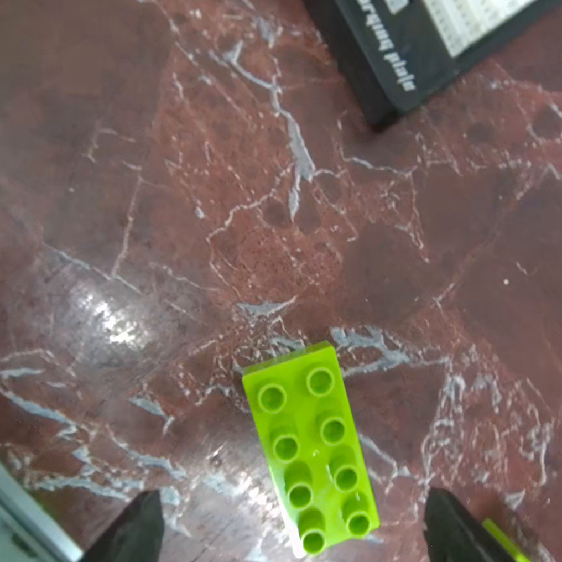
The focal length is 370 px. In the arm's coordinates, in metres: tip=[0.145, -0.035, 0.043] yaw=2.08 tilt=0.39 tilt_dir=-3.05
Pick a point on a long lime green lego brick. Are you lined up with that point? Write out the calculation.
Long lime green lego brick: pixel (311, 447)
Going straight down, the gripper lands at: (278, 453)
Gap right in the image ≈ 0.012 m
Gap up in the image ≈ 0.000 m
Image right, in the arm's axes = (cos(yaw), sin(yaw)) = (cos(2.08), sin(2.08)) = (-0.487, 0.873)
Image up, in the arm's axes = (-sin(yaw), cos(yaw)) = (-0.873, -0.487)
Move = gap right × image right + gap up × image up = 0.012 × (-0.487, 0.873) + 0.000 × (-0.873, -0.487) = (-0.006, 0.010) m
Target = tip + move = (0.145, -0.035) + (-0.006, 0.010) = (0.139, -0.025) m
Length of the move = √((-0.006)² + 0.010²) = 0.012 m
Lined up (within 0.02 m)? 0.012 < 0.02, so yes
